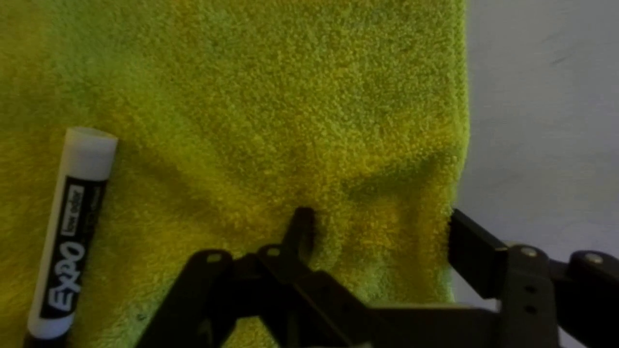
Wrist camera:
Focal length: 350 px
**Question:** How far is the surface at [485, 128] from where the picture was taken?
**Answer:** 159 mm from the camera.

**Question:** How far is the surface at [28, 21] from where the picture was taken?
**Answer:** 151 mm from the camera.

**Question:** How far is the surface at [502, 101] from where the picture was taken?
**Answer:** 157 mm from the camera.

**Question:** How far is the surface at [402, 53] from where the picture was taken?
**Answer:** 144 mm from the camera.

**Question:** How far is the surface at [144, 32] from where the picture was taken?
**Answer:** 151 mm from the camera.

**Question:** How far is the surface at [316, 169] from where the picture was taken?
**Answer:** 151 mm from the camera.

